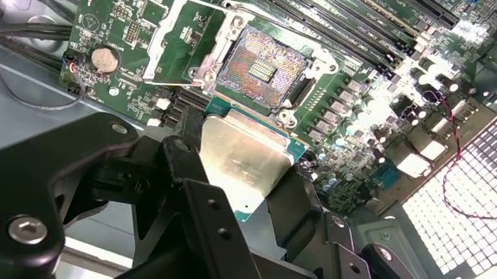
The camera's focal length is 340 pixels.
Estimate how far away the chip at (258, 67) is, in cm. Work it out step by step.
Actual span ≈ 5.6 cm
Endpoints: (232, 53), (293, 87)
Apparent span = sqrt((293 - 232)^2 + (87 - 53)^2) = 70 px
Distance = focal length * actual span / apparent span = 340 * 5.6 / 70 = 27.2 cm
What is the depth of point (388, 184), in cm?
32.0
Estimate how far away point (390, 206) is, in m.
0.311
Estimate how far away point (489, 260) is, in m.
0.216
